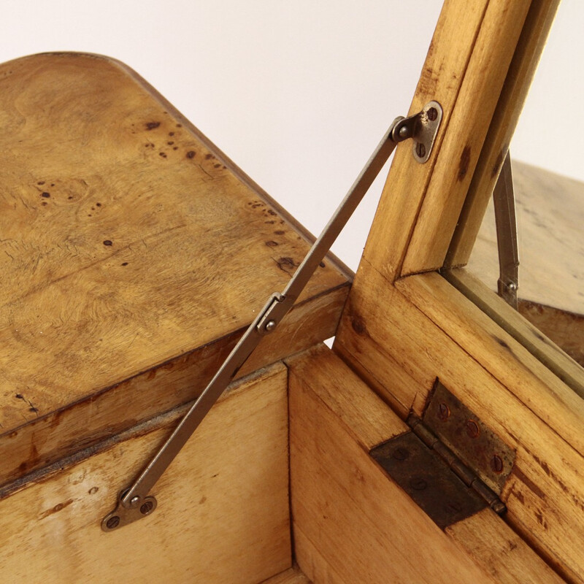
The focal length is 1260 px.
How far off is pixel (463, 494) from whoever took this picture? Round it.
Pixel (463, 494) sits about 48 centimetres away.

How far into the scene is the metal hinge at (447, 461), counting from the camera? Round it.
Its depth is about 49 centimetres.

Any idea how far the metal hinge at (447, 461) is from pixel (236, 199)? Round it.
approx 15 centimetres

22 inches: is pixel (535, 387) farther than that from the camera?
No

